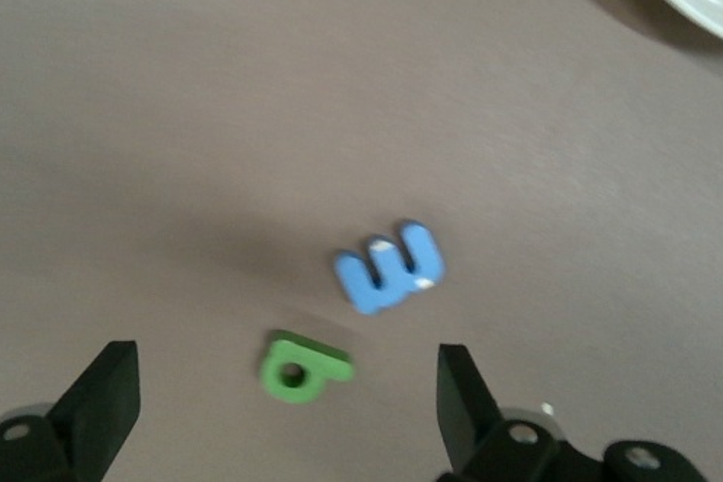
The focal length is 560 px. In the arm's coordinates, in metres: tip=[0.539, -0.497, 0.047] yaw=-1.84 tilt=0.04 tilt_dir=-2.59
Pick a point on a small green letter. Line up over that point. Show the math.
Small green letter: at (305, 368)
Where the gripper would land: (291, 312)
Offset right in the image ≈ 0.005 m
Offset up in the image ≈ -0.021 m
Image right, in the arm's axes = (cos(yaw), sin(yaw)) = (cos(-1.84), sin(-1.84)) = (-0.266, -0.964)
Image up, in the arm's axes = (-sin(yaw), cos(yaw)) = (0.964, -0.266)
Move = offset right * image right + offset up * image up = 0.005 * (-0.266, -0.964) + (-0.021) * (0.964, -0.266) = (-0.022, 0.001) m
Target = tip + move = (0.539, -0.497) + (-0.022, 0.001) = (0.517, -0.496) m
Length of the move = sqrt((-0.022)^2 + 0.001^2) = 0.022 m
Lined up already (within 0.02 m)? 0.022 >= 0.02, so no
